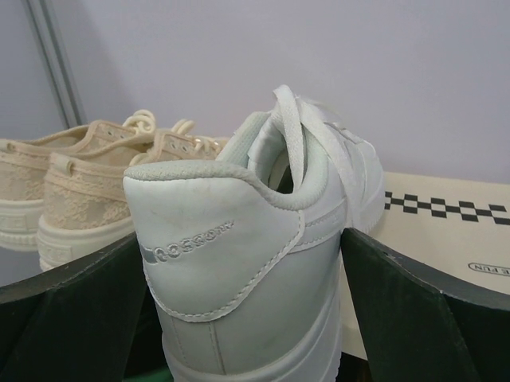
A robot computes the horizontal offset from the sole at pixel <20, 215> to the chunky white sneaker at pixel <240, 228> in image pixels, with x increasing rightward. Is that offset negative or positive?
1) negative
2) positive
Answer:
2)
If the photo is flipped horizontally, on which side of the sole at pixel <20, 215> would the chunky white sneaker at pixel <240, 228> appear: left or right?
1) left
2) right
Answer:
1)
If someone said the sole at pixel <20, 215> is nearer the camera than the chunky white sneaker at pixel <240, 228>, would they be wrong or right?
1) wrong
2) right
Answer:
1)
Judging sizes from this photo as if everything were the same distance away, would you overestimate or underestimate the size of the sole at pixel <20, 215> relative to the chunky white sneaker at pixel <240, 228>?
1) overestimate
2) underestimate
Answer:
2)
